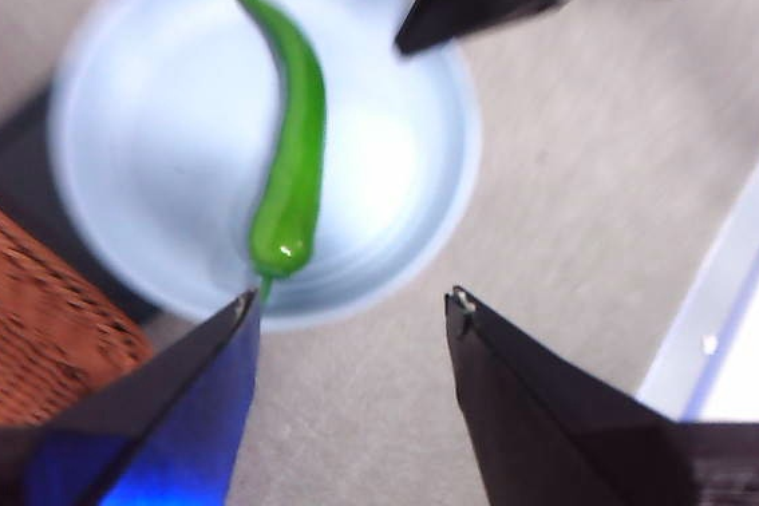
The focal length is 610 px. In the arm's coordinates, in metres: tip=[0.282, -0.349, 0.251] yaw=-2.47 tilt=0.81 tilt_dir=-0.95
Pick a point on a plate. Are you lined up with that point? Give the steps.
Plate: at (155, 181)
Going straight down, the gripper lands at: (332, 414)
Error right in the picture ~ -0.113 m
Error up in the picture ~ 0.133 m
Picture right, in the arm's axes = (cos(yaw), sin(yaw)) = (cos(-2.47), sin(-2.47)) = (-0.783, -0.622)
Picture up, in the arm's axes = (-sin(yaw), cos(yaw)) = (0.622, -0.783)
Move = error right * picture right + error up * picture up = -0.113 * (-0.783, -0.622) + 0.133 * (0.622, -0.783) = (0.171, -0.034) m
New position = tip + move = (0.282, -0.349) + (0.171, -0.034) = (0.453, -0.383) m
Length of the move = sqrt(0.171**2 + (-0.034)**2) = 0.174 m
Lined up (within 0.02 m)? 0.174 >= 0.02, so no
